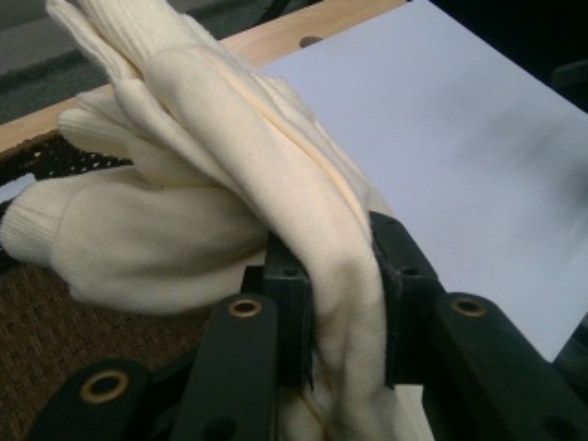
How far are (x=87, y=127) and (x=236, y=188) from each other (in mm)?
66

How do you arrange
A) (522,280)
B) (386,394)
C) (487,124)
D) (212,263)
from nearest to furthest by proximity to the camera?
(386,394) → (212,263) → (522,280) → (487,124)

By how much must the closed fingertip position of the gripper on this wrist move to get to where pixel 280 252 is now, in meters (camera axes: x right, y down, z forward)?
(-0.012, -0.001, -0.027)

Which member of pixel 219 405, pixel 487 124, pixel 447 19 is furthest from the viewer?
pixel 447 19

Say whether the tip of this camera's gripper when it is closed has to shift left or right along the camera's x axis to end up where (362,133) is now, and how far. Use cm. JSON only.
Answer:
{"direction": "right", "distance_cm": 8.1}

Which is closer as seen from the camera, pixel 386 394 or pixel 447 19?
pixel 386 394

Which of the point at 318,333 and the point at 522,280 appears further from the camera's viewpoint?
the point at 522,280

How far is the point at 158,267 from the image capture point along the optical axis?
10.9 centimetres

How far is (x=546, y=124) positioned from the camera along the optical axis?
23.40 inches

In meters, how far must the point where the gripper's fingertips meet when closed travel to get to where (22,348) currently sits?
0.332

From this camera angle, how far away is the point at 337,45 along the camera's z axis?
60.7 centimetres

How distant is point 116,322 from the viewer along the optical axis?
13.71 inches

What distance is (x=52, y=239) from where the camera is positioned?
4.14 inches

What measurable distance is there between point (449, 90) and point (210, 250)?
1.931 feet

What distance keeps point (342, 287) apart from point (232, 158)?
0.116 feet

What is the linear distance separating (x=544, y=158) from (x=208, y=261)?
590 mm

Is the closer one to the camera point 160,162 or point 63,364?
point 160,162

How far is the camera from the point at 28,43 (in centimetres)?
136.3

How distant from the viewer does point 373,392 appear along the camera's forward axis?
82 millimetres

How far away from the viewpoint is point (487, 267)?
449mm

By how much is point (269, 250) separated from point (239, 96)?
3.4 cm

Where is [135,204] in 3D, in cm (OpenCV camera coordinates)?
(-4.2, -0.4, 10.5)

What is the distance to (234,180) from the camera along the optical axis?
0.287 feet

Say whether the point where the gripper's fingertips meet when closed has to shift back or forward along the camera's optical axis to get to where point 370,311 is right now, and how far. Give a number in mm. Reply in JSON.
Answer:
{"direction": "back", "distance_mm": 32}

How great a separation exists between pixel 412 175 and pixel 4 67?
1435 mm

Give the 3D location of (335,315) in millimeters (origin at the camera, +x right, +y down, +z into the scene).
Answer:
(9, 20, 84)

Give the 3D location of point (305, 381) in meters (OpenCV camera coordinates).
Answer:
(0.002, 0.034, 0.084)
